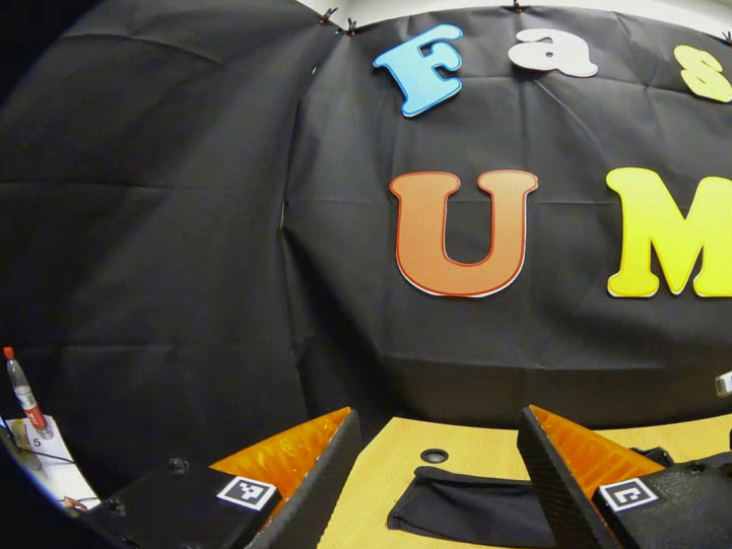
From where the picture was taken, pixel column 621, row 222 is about 426 millimetres away.
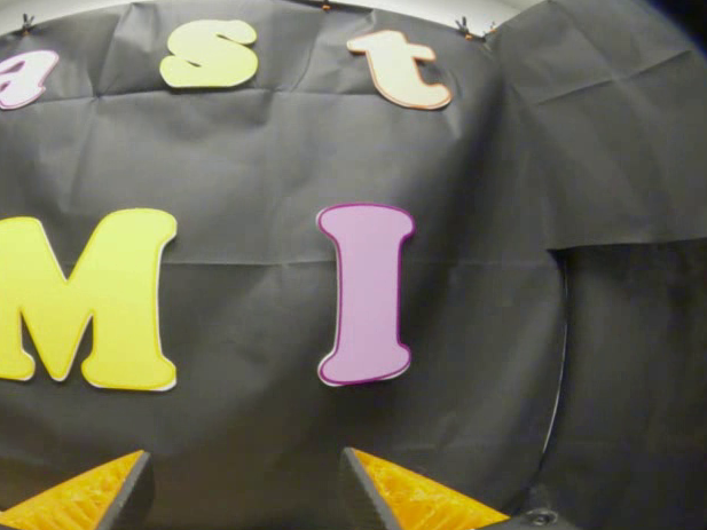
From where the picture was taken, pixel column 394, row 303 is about 620 millimetres away.
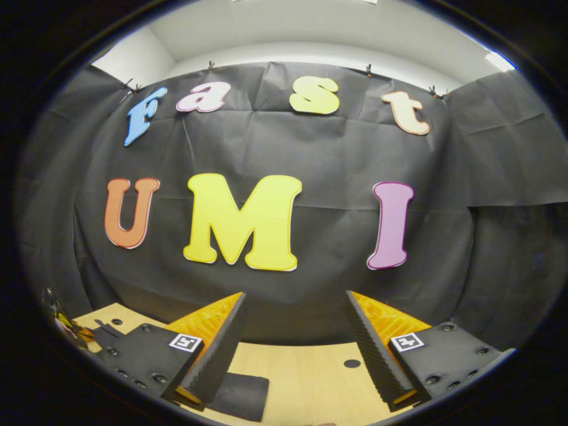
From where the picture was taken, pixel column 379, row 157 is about 620 millimetres away.
